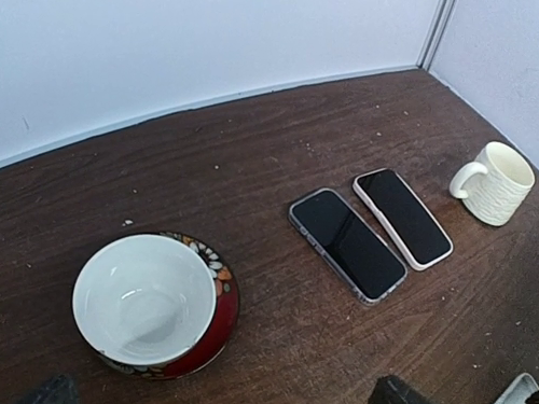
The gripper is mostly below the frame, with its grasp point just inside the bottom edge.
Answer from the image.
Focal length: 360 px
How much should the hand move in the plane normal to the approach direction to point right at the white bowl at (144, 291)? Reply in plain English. It's 0.074 meters left and 0.114 meters down in the gripper's frame.
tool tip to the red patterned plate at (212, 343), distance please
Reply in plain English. 0.217 meters away.
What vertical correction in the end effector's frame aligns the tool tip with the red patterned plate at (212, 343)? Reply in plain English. You'd move 0.140 meters down.
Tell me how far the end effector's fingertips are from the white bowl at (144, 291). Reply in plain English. My estimate: 0.246 meters.
